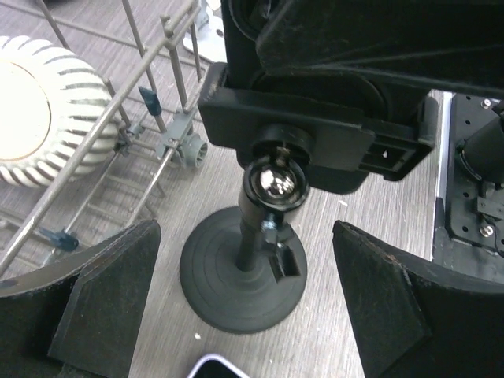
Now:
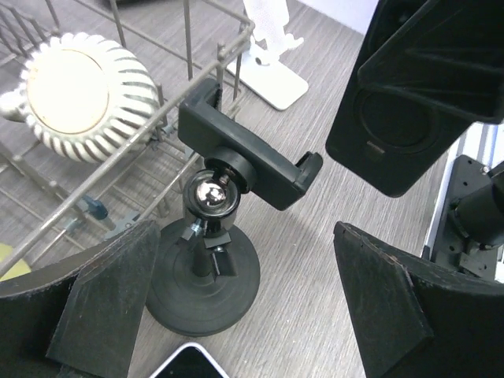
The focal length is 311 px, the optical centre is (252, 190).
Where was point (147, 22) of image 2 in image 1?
[90, 15]
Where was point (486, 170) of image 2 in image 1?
[487, 103]
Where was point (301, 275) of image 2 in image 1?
[312, 256]
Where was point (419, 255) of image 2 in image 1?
[432, 209]
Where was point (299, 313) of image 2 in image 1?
[318, 297]
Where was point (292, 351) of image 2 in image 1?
[318, 339]
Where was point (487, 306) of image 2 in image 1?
on the gripper
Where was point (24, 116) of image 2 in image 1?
out of view
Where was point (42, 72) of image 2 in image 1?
out of view
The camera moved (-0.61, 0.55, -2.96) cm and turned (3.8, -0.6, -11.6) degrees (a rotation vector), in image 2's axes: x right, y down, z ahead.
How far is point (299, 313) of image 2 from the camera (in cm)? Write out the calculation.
Match in image 1: (318, 297)
Lens distortion: small
Without the rotation = (318, 297) rotated by (-3.8, 0.6, 11.6) degrees = (298, 333)
Parallax in y = 333 - 313 = 20 px
Pixels from centre = 333 - 190 = 143 px
Depth = (focal length * move down - pixels from centre * move ahead) / parallax = (311 * 0.55 - 143 * (-2.96)) / 20 = (171.05 - (-423.28)) / 20 = 594.33 / 20 = 29.7 cm
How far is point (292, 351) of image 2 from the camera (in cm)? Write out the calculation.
Match in image 1: (318, 339)
Lens distortion: small
Without the rotation = (318, 339) rotated by (-3.8, 0.6, 11.6) degrees = (289, 377)
Parallax in y = 377 - 351 = 26 px
Pixels from centre = 377 - 190 = 187 px
Depth = (focal length * move down - pixels from centre * move ahead) / parallax = (311 * 0.55 - 187 * (-2.96)) / 26 = (171.05 - (-553.52)) / 26 = 724.57 / 26 = 27.9 cm
